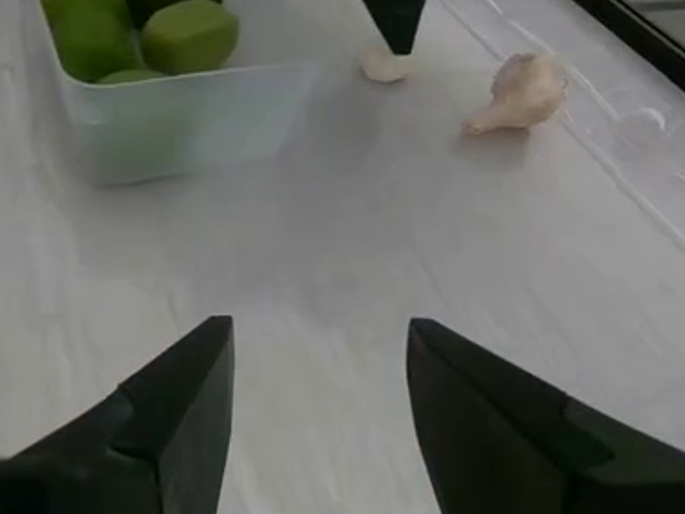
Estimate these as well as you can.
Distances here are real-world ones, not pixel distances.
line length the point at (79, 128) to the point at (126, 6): 11 centimetres
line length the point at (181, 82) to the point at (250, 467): 16 centimetres
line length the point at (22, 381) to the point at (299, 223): 15 centimetres
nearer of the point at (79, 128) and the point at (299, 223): the point at (79, 128)
